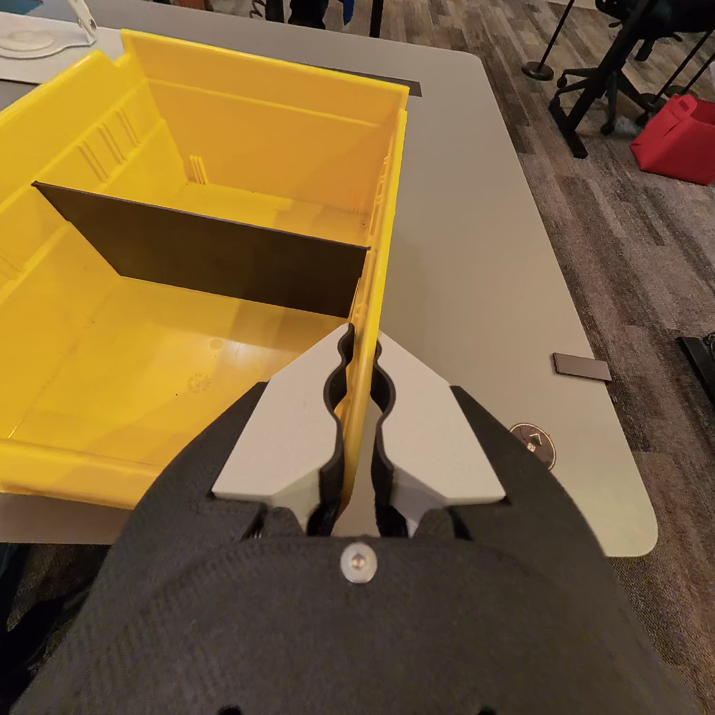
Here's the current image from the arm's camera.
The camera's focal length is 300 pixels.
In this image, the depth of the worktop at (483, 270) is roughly 286 mm.
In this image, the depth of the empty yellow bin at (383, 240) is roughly 142 mm.
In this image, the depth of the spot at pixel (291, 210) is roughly 292 mm.
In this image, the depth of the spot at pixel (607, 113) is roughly 2089 mm.
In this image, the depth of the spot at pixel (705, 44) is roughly 3069 mm.
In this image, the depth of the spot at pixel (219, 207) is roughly 284 mm.
